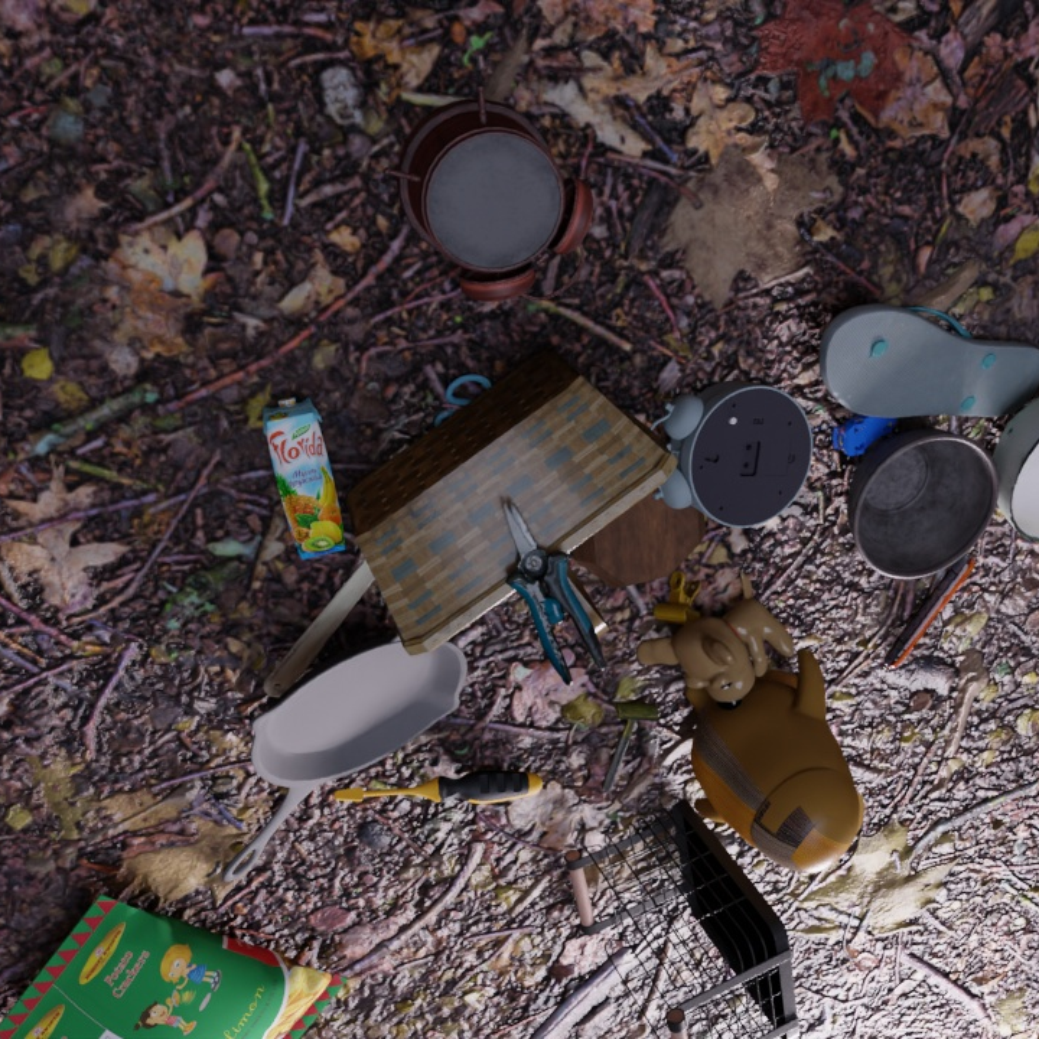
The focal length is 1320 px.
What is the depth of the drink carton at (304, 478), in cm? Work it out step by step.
Edges: (287, 399), (322, 556)
Physical span ≈ 12.5 cm
Span in pixels = √((322 - 287)² + (556 - 399)²) = 161 px
Depth = focal length × physical span / span in pixels = 1320 × 12.5 / 161 = 102.5 cm
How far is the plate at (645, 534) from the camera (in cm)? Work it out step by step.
Edges: (599, 580), (693, 509)
Physical span ≈ 10.3 cm
Span in pixels = √((693 - 599)² + (580 - 509)²) = 118 px
Depth = focal length × physical span / span in pixels = 1320 × 10.3 / 118 = 115.2 cm
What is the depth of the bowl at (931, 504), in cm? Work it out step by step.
Edges: (919, 429), (919, 579)
Physical span ≈ 13.7 cm
Span in pixels = 579 - 429 = 150 px
Depth = focal length × physical span / span in pixels = 1320 × 13.7 / 150 = 120.6 cm
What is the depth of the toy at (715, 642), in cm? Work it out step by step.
Edges: (644, 665), (759, 602)
Physical span ≈ 12.0 cm
Span in pixels = √((759 - 644)² + (665 - 602)²) = 131 px
Depth = focal length × physical span / span in pixels = 1320 × 12.0 / 131 = 120.9 cm
